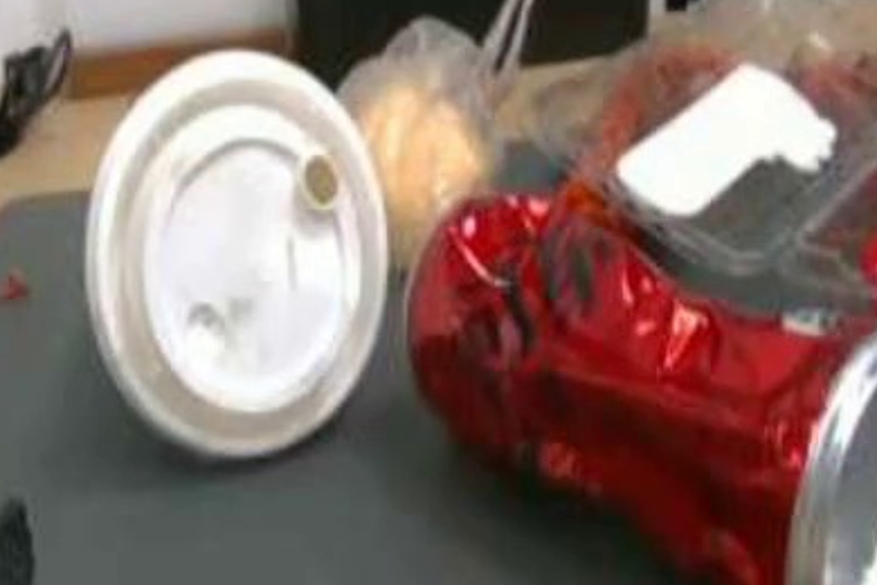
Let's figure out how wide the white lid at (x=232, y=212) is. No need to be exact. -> 3 in
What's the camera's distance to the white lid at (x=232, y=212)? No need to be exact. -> 12 in
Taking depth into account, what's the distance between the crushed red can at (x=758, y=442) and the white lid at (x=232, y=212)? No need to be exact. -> 6 in
